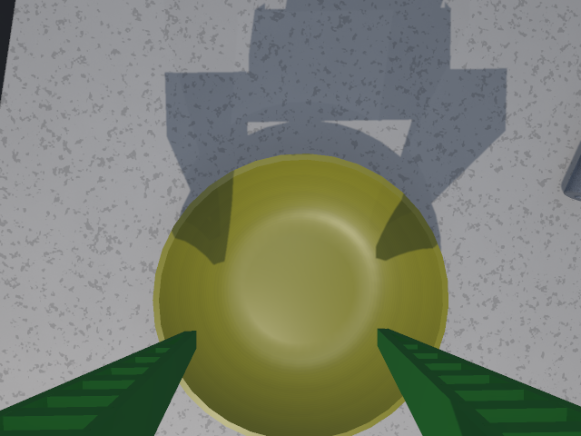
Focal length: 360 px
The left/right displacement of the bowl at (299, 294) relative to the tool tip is 7 mm to the right.
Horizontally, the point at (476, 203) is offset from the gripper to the right.
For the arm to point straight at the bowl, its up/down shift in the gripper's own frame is 6 mm up.
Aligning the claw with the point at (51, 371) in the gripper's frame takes 136 mm to the left and 39 mm down.
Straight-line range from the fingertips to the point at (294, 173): 80 mm.
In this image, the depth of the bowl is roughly 205 mm.
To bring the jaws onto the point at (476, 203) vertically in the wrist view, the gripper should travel 58 mm up.
